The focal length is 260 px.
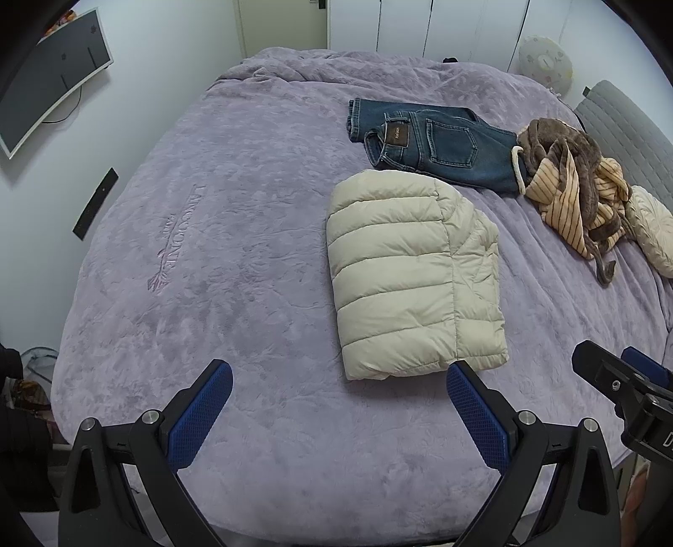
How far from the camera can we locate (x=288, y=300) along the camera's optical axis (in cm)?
37.4

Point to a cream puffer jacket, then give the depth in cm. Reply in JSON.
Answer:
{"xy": [412, 277], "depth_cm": 29.2}

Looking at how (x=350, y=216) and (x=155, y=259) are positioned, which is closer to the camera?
(x=350, y=216)

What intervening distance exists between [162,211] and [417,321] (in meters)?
0.52

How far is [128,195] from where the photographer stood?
0.45m

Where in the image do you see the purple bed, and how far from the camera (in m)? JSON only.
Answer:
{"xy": [219, 252], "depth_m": 0.402}

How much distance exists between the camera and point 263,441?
0.29 meters

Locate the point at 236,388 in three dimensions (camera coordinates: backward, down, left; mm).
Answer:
(-318, 138, 141)

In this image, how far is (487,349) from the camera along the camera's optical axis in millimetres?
248

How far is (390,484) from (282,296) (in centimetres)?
31.2

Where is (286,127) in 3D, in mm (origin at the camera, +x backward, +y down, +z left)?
(-567, -410, 134)

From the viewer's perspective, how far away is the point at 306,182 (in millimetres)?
474

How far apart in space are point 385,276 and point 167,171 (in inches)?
22.87

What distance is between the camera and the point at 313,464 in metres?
0.28

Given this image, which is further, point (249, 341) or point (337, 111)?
point (337, 111)

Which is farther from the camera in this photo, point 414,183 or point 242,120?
point 242,120

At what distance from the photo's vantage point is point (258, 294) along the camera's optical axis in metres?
0.38

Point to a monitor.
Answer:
[50, 71]

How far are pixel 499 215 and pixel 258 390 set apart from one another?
1.868ft

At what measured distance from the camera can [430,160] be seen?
48.2 centimetres
